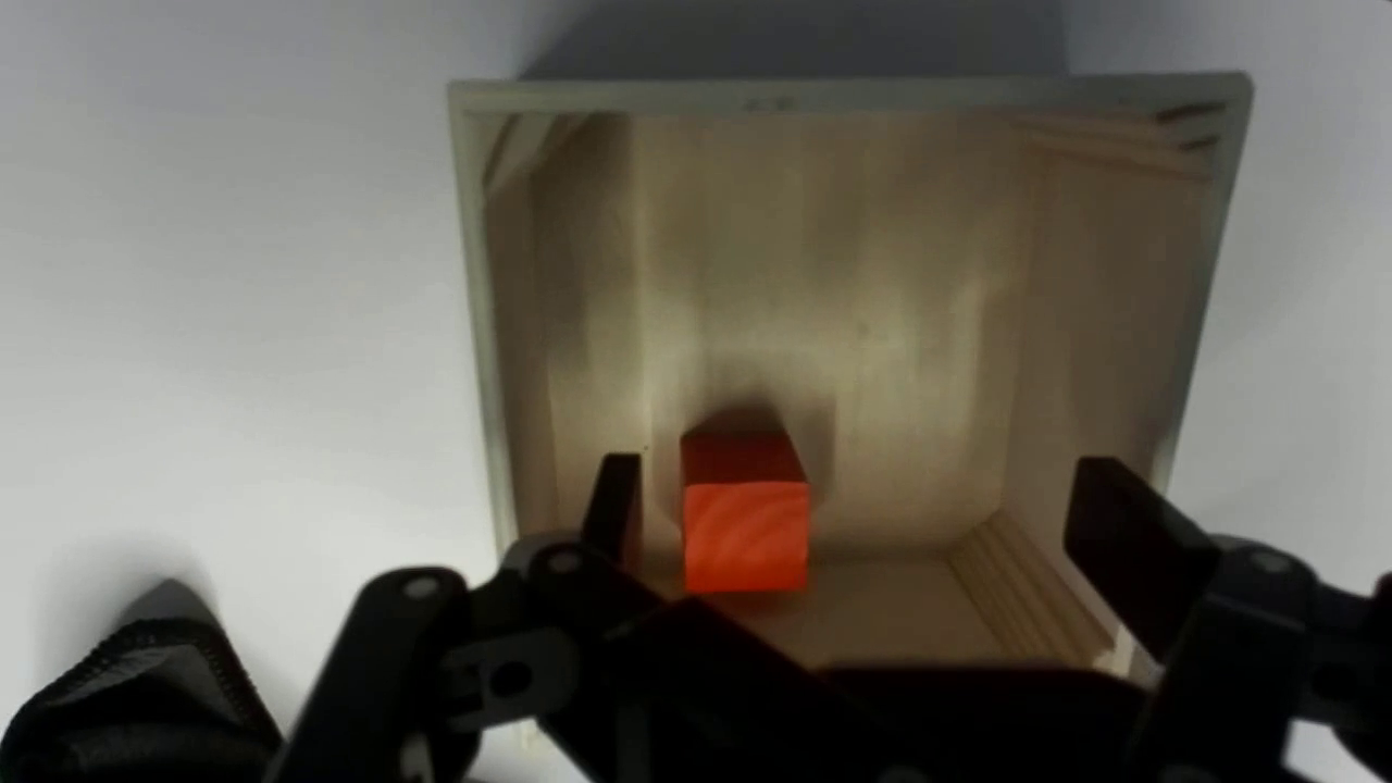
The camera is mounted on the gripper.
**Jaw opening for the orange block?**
Approximately 3.0 centimeters

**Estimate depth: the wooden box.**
Approximately 20.0 centimeters

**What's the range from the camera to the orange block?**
Approximately 18.7 centimeters

